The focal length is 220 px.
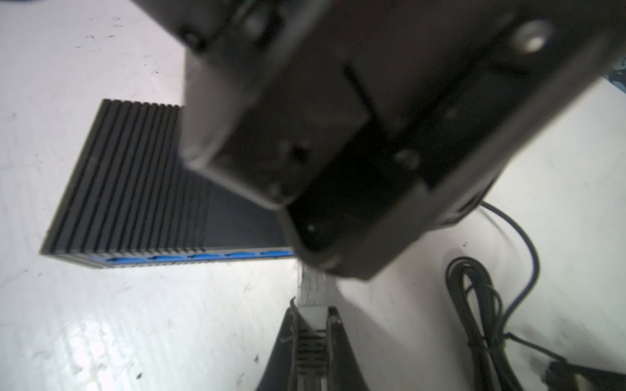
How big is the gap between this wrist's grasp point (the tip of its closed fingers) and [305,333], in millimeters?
10

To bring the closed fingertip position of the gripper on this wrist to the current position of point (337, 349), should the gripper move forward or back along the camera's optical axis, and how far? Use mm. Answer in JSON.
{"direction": "back", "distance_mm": 25}

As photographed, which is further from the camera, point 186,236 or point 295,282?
point 295,282

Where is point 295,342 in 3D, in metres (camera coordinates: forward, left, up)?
(0.075, 0.006, -0.048)

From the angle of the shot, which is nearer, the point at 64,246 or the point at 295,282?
the point at 64,246

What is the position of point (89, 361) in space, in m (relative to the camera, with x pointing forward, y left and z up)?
(0.083, 0.084, -0.060)

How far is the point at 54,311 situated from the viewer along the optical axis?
0.087 meters

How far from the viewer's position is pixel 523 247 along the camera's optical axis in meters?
0.134

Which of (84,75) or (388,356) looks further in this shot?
(84,75)

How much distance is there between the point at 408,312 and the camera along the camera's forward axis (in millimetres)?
108

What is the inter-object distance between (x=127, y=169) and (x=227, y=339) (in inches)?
3.02

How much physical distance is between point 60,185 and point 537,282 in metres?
0.258

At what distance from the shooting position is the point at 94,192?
81mm

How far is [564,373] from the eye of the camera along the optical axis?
10.2 cm

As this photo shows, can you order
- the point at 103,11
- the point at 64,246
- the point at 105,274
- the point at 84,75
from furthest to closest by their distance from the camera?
the point at 103,11
the point at 84,75
the point at 105,274
the point at 64,246

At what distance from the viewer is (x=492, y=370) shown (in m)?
0.100

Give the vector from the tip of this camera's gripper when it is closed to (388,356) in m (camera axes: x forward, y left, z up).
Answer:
(0.005, -0.036, -0.019)

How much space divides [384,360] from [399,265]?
0.041 meters

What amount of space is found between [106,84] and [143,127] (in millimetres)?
72

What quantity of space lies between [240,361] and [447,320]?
9.9 cm

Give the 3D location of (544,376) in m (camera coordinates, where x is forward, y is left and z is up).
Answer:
(0.106, -0.113, -0.084)

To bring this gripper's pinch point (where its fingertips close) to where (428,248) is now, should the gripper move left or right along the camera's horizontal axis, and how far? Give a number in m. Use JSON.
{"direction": "right", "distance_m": 0.067}

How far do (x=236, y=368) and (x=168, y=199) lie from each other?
6.9 cm

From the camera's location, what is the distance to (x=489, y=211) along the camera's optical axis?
0.464 feet

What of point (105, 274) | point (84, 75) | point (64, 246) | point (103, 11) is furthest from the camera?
point (103, 11)

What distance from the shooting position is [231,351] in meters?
0.091

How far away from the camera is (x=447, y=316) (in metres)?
0.111
